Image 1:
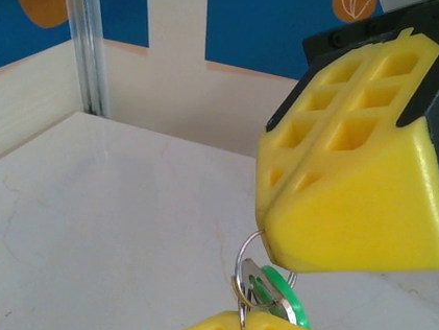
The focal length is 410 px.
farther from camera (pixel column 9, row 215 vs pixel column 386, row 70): pixel column 9, row 215
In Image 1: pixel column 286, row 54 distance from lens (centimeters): 66.1
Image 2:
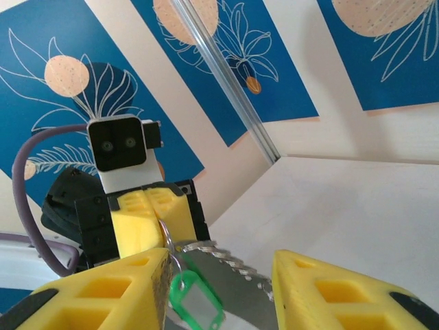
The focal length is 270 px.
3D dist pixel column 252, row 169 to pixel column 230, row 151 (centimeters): 11.0
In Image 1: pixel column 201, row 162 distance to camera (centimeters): 68.3
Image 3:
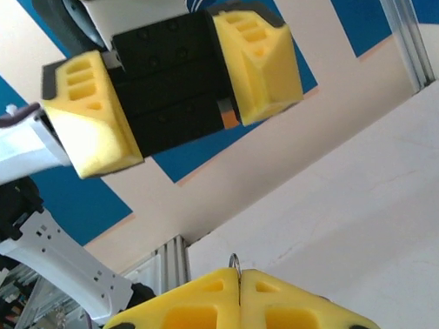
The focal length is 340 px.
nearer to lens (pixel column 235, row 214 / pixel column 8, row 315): pixel column 235, row 214
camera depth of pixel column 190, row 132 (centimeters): 19.9
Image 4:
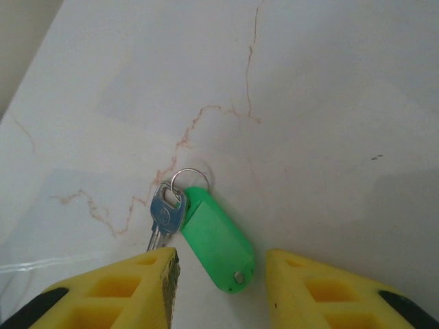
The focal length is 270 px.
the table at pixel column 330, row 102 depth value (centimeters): 9.4
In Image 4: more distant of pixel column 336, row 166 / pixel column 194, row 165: pixel column 194, row 165
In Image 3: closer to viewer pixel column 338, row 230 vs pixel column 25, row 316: pixel column 338, row 230
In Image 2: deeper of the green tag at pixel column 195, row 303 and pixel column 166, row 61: pixel column 166, row 61
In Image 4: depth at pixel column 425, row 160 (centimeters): 7.7
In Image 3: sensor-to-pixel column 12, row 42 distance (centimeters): 66.5
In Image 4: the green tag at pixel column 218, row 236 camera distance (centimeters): 10.7
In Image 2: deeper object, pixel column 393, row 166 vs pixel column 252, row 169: pixel column 252, row 169
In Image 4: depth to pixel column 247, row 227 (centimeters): 10.5
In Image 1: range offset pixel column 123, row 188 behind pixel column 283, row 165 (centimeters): 51.3
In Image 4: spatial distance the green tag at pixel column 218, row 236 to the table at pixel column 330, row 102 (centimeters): 6.5
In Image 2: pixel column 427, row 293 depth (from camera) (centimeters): 36.1
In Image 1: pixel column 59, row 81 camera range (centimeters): 76.5
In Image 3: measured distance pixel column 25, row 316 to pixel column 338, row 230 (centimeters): 96.3
